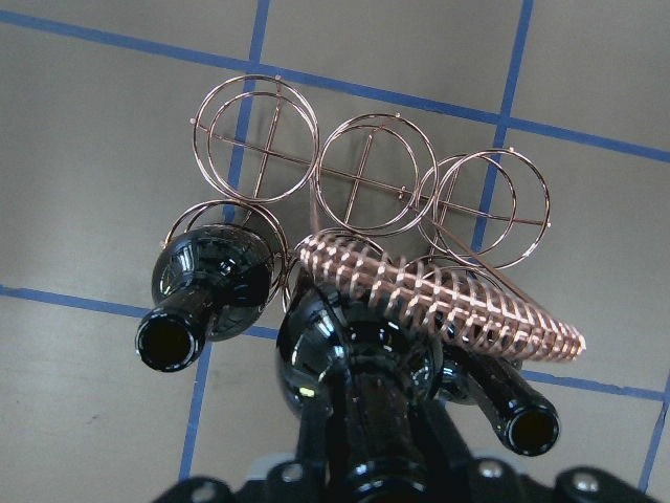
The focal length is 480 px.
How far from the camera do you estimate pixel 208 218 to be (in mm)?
446

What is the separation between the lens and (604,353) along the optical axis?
1.616ft

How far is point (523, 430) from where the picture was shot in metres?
0.223

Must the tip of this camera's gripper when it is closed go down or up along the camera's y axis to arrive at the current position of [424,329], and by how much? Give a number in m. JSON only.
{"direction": "up", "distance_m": 0.036}

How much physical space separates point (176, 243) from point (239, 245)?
1.59 inches

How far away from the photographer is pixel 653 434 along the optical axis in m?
0.509

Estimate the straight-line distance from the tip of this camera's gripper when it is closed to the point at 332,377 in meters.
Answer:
0.025

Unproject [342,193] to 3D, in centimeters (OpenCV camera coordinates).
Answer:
(0.2, -5.1, 45.2)

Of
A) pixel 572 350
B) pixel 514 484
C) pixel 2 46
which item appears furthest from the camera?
pixel 2 46

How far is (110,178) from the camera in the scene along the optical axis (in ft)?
1.430

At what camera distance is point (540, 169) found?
0.464 metres

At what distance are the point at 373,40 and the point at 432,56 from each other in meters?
0.057

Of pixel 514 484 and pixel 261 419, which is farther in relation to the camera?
pixel 261 419

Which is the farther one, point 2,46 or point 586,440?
point 586,440

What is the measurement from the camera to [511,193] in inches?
18.25

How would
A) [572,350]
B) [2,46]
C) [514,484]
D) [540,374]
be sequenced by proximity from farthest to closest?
[540,374] → [2,46] → [572,350] → [514,484]

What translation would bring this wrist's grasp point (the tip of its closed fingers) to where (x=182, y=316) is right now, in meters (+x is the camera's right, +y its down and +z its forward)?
(-0.077, -0.031, 0.042)

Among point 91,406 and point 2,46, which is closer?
point 2,46

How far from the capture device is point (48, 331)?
45.0 centimetres

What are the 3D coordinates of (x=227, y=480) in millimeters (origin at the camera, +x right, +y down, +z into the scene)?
(-113, 231, 481)

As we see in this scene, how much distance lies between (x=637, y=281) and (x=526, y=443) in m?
0.341

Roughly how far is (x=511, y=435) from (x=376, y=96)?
318 millimetres

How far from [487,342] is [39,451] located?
0.493m

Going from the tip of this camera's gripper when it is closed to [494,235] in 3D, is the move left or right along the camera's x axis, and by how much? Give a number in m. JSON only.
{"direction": "right", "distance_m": 0.137}

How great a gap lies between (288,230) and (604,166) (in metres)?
0.311

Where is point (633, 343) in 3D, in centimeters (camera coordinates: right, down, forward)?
(29.9, 9.7, 49.3)

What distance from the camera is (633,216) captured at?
0.476 m
